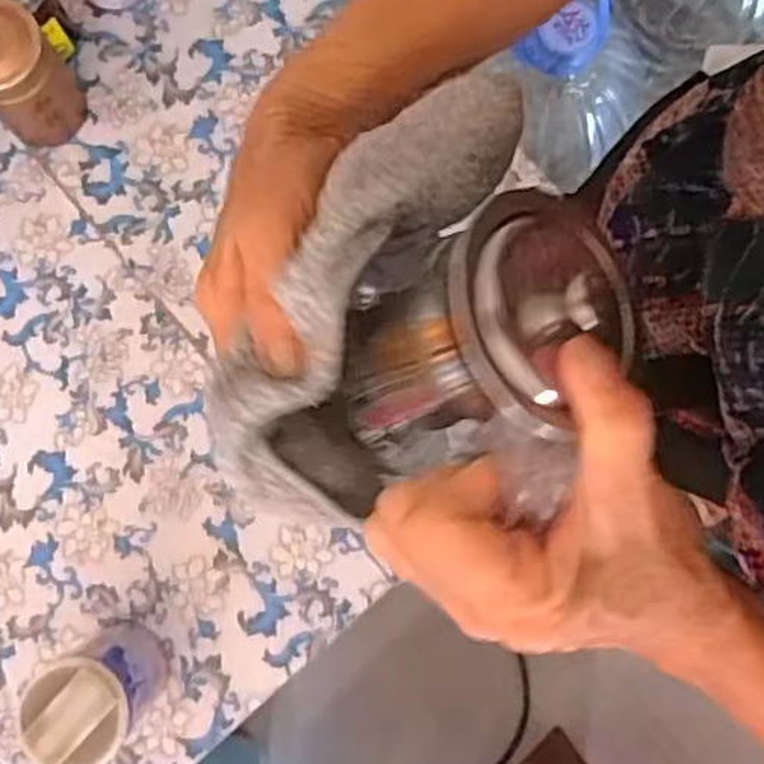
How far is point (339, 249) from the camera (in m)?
0.278
